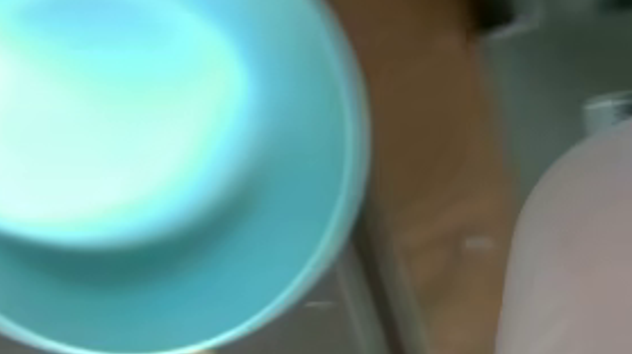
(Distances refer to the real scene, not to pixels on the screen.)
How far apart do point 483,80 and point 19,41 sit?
20.3 centimetres

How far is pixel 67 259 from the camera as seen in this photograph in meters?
0.24

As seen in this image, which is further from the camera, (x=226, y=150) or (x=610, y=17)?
(x=610, y=17)

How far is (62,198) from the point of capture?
239mm

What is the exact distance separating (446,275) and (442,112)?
7.6 centimetres

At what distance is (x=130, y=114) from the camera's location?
0.810 feet

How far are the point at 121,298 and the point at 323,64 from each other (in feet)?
0.29

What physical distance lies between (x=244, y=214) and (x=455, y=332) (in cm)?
14.6

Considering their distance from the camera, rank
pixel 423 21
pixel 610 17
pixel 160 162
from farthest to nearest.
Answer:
pixel 423 21
pixel 610 17
pixel 160 162

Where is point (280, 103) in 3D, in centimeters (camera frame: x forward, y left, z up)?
(24.6, 1.0, 2.3)

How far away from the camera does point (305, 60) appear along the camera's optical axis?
0.23 m

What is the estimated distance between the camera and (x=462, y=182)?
34.7 cm

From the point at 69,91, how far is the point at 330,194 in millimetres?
82

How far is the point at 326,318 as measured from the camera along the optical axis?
0.982ft

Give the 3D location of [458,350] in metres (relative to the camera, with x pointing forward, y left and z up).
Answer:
(0.346, -0.068, -0.084)

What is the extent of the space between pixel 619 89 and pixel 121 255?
20.5 cm

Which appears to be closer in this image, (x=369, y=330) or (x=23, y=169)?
(x=23, y=169)

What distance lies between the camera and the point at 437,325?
1.111 feet

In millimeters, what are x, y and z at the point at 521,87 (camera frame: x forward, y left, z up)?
(338, -96, 42)

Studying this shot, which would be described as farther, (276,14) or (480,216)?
(480,216)

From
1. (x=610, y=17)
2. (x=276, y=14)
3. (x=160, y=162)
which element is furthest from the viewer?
(x=610, y=17)

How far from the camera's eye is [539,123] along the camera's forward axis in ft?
1.11

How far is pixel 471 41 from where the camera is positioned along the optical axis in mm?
350
